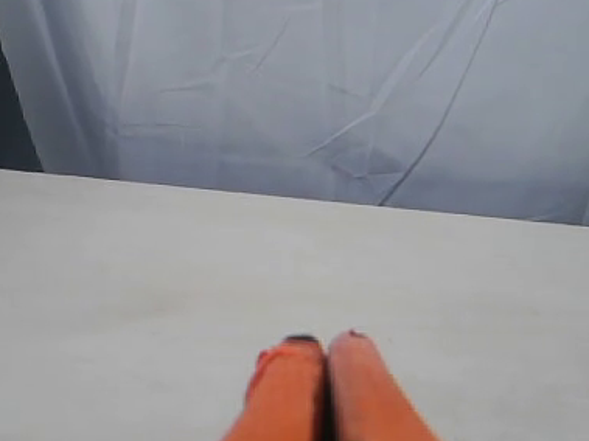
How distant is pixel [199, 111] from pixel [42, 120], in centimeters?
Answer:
About 17.1 centimeters
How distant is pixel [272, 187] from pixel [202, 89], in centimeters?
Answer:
About 12.5 centimeters
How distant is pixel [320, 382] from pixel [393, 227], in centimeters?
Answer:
About 59.6 centimeters
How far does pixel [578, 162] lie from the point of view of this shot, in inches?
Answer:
About 31.1 inches
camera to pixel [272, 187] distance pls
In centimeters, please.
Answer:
About 80.0 centimeters
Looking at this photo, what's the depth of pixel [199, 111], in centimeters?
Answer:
About 76.5 centimeters
